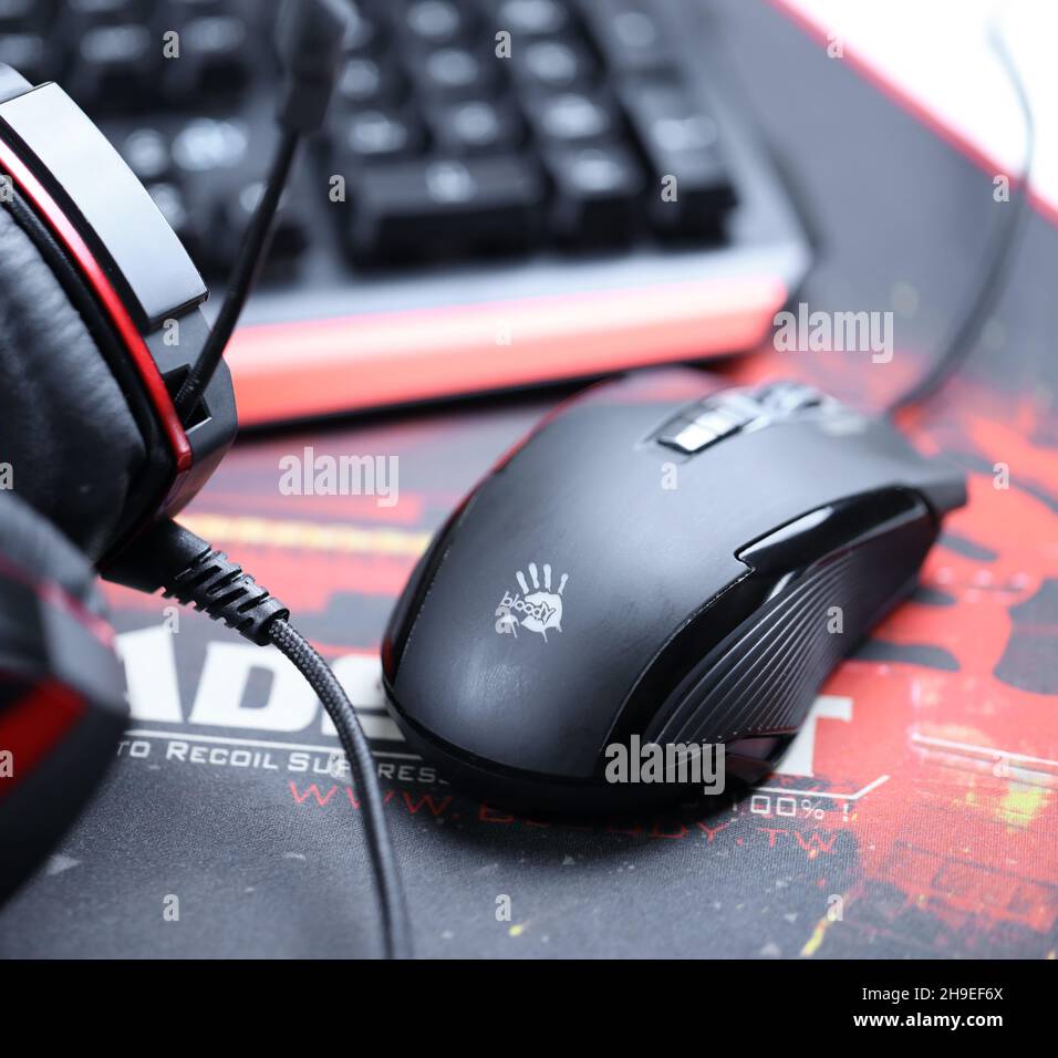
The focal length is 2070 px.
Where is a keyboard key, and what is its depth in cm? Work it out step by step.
Pixel: (441, 206)
Opposite edges: (346, 218), (541, 196)
Size in the image = √((541 - 346)² + (218 - 196)²) = 196 px
Actual size ≈ 4.2 cm
Distance from the camera = focal length · actual size / size in the image = 2070 · 4.2 / 196 = 44.4 cm
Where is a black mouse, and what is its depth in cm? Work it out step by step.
Pixel: (655, 590)
Opposite edges: (405, 728), (910, 448)
Size in the image = √((910 - 405)² + (728 - 448)²) = 577 px
Actual size ≈ 9.7 cm
Distance from the camera = focal length · actual size / size in the image = 2070 · 9.7 / 577 = 34.8 cm
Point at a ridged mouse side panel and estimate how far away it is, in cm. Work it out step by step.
Pixel: (789, 647)
Opposite edges: (651, 740), (913, 550)
Size in the image = √((913 - 651)² + (740 - 550)²) = 324 px
Actual size ≈ 5.5 cm
Distance from the camera = focal length · actual size / size in the image = 2070 · 5.5 / 324 = 35.1 cm
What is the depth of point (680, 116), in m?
0.457
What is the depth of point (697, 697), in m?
0.337
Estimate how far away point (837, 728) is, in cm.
36.7
